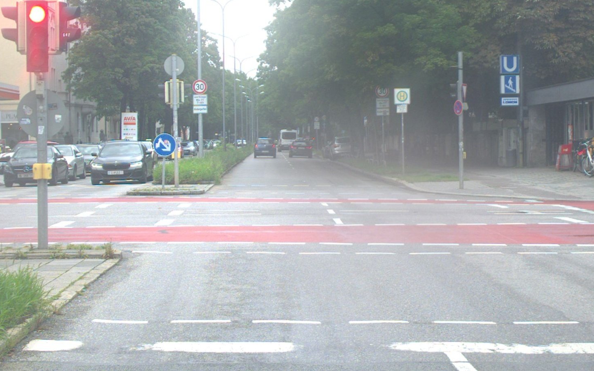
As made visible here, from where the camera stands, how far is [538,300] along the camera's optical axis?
13081mm

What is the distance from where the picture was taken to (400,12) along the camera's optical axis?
58.5 meters

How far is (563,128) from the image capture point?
54.6m

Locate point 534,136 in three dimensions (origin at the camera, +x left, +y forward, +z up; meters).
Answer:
(-9.43, 55.60, 1.93)

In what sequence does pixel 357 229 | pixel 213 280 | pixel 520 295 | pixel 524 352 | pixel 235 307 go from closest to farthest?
pixel 524 352, pixel 235 307, pixel 520 295, pixel 213 280, pixel 357 229

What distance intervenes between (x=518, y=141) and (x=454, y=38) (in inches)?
272

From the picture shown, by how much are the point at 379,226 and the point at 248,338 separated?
41.9 feet

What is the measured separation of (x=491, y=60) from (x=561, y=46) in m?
3.37

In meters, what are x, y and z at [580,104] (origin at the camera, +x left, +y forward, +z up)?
(-10.29, 50.87, 2.91)

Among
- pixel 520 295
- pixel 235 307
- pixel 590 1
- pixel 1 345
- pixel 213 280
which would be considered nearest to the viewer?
pixel 1 345

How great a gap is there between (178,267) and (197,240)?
13.7 ft

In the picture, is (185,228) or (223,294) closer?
(223,294)

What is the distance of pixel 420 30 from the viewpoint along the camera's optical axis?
54.0 metres

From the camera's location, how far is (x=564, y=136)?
5456 centimetres

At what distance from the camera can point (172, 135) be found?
1444 inches

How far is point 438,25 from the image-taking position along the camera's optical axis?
59.6 metres

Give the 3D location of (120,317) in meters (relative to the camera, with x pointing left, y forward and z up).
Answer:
(1.46, 11.55, -1.09)

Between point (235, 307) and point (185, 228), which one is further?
point (185, 228)

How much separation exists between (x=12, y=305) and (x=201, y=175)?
3453 centimetres

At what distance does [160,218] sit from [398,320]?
48.2 ft

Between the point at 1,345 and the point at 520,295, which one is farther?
the point at 520,295

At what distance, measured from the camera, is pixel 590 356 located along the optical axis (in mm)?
9710

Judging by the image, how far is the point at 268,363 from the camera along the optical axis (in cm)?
920
